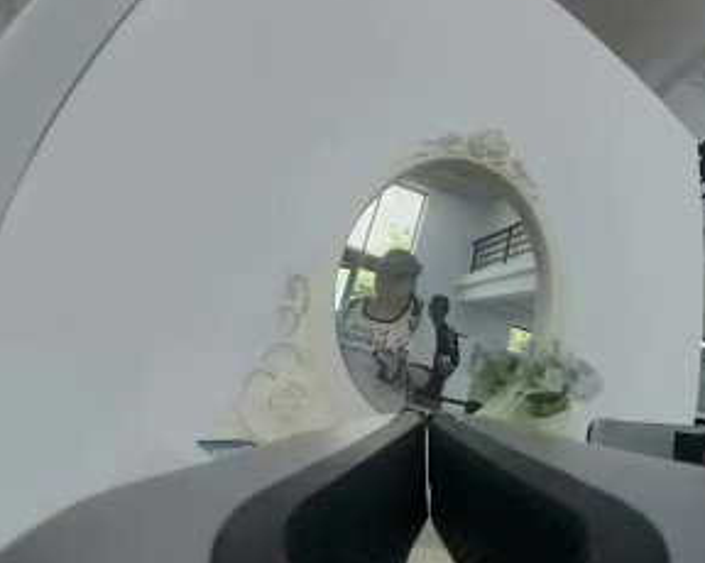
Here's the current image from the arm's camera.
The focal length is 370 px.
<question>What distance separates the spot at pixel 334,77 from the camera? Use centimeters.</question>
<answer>80.6</answer>
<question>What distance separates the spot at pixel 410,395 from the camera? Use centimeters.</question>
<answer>72.3</answer>
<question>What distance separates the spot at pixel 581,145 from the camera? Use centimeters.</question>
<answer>80.7</answer>
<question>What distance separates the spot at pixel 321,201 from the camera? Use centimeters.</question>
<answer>75.9</answer>
